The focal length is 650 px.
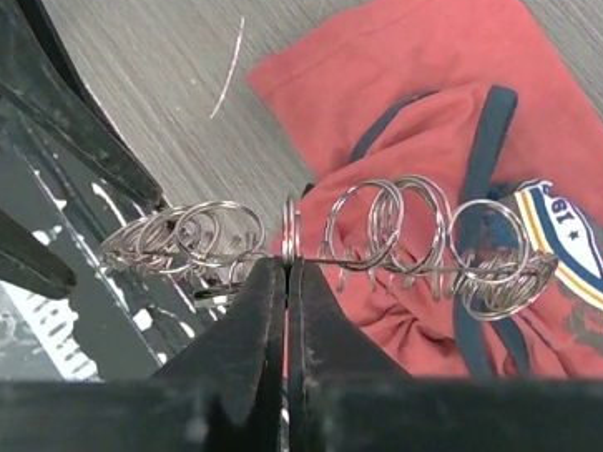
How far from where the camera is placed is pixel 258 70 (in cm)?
44.9

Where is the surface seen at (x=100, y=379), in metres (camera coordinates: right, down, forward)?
(-0.145, 0.110, 0.473)

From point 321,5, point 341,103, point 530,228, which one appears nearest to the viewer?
point 530,228

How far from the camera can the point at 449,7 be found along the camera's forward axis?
452 millimetres

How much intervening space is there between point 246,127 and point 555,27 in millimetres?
229

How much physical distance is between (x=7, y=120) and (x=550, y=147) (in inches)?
15.58

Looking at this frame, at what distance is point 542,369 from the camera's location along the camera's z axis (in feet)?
1.32

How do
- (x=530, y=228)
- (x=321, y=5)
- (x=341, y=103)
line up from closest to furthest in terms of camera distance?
1. (x=530, y=228)
2. (x=341, y=103)
3. (x=321, y=5)

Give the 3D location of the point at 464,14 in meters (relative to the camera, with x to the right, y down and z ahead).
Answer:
(0.114, -0.148, 0.450)

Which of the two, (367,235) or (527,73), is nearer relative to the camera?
(367,235)

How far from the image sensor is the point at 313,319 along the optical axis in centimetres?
10.4

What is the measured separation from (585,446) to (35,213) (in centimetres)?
49.9

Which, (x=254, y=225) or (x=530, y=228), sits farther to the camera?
(x=254, y=225)

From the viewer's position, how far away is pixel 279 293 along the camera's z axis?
0.12 meters

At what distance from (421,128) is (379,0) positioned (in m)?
0.11

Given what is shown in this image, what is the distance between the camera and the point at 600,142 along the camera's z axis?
0.44 metres

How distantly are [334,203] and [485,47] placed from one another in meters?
0.15

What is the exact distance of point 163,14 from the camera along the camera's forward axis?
0.48 m

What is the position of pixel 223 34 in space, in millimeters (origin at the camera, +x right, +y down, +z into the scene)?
(-58, -142, 476)

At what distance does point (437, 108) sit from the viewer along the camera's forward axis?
1.364ft

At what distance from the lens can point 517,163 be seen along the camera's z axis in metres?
0.44

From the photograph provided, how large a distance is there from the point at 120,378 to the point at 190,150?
0.562 feet
